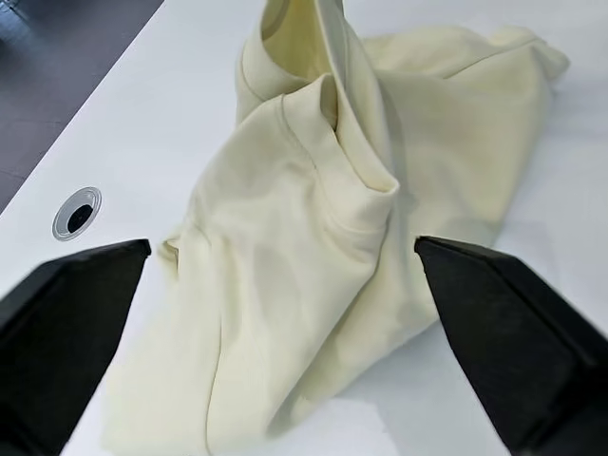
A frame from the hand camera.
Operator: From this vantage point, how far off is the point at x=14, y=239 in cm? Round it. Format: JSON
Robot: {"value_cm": 33}
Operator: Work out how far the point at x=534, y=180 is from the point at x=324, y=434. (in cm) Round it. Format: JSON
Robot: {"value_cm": 19}
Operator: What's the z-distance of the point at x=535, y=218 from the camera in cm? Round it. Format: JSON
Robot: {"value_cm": 17}
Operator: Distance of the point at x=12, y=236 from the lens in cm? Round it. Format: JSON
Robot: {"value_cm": 34}
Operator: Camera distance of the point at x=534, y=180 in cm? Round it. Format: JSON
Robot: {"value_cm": 18}
